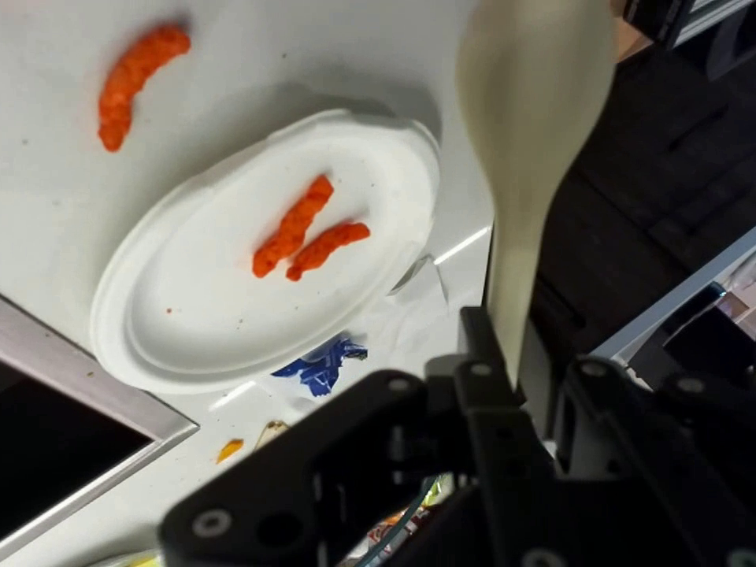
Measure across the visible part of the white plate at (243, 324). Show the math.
Physical size ≈ 14.0 cm
Opposite edges: (95, 352), (437, 159)
Size in pixels = √((437 − 95)² + (352 − 159)²) = 393 px
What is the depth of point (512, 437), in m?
0.097
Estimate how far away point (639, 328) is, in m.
1.351
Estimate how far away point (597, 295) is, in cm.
141.7
